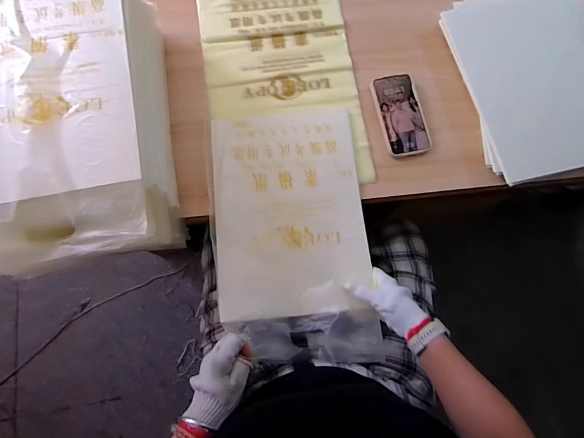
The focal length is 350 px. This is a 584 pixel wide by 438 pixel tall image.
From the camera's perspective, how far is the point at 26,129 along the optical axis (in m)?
0.49

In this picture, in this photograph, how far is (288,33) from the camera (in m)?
0.72

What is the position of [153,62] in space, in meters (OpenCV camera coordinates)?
(-0.244, -0.277, 0.624)

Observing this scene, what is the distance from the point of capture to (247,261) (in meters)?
0.58

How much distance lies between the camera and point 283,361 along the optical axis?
21.63 inches

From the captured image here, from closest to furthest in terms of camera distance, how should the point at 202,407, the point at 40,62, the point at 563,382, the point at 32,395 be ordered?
1. the point at 202,407
2. the point at 40,62
3. the point at 32,395
4. the point at 563,382

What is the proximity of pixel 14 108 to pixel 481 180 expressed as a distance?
2.474 ft

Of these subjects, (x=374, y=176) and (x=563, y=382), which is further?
(x=563, y=382)

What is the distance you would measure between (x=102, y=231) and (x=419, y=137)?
1.833 feet

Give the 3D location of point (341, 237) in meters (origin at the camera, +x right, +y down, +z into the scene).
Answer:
(0.088, 0.033, 0.625)

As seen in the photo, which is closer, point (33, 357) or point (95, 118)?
point (95, 118)

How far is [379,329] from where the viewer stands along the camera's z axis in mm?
569

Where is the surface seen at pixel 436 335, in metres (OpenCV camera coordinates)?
(0.208, 0.167, 0.510)

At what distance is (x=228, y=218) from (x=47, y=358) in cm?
120.0

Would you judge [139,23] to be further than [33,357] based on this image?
No

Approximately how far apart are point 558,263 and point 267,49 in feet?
4.90

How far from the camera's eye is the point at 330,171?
65.2 cm

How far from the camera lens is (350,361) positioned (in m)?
0.55

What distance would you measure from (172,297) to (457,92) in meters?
1.19

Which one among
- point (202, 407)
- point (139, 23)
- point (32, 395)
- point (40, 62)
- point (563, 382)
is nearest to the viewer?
point (202, 407)

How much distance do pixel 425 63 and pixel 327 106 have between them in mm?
214

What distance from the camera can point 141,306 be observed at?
53.90 inches

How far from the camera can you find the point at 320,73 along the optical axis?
2.294 ft
